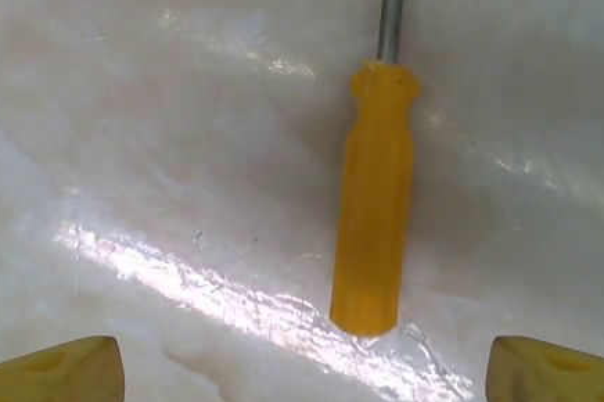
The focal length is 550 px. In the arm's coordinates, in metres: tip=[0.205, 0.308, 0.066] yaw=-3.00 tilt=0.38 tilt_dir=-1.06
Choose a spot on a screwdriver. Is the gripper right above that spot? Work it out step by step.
Screwdriver: pixel (374, 236)
Spot straight below the gripper: (330, 279)
Error right in the picture ≈ 0.011 m
Error up in the picture ≈ 0.013 m
Picture right, in the arm's axes = (cos(yaw), sin(yaw)) = (cos(-3.00), sin(-3.00)) = (-0.990, -0.141)
Picture up, in the arm's axes = (-sin(yaw), cos(yaw)) = (0.141, -0.990)
Move = error right * picture right + error up * picture up = 0.011 * (-0.990, -0.141) + 0.013 * (0.141, -0.990) = (-0.009, -0.014) m
New position = tip + move = (0.205, 0.308) + (-0.009, -0.014) = (0.196, 0.294) m
Length of the move = sqrt((-0.009)^2 + (-0.014)^2) = 0.017 m
Lined up (within 0.02 m)? 0.017 < 0.02, so yes
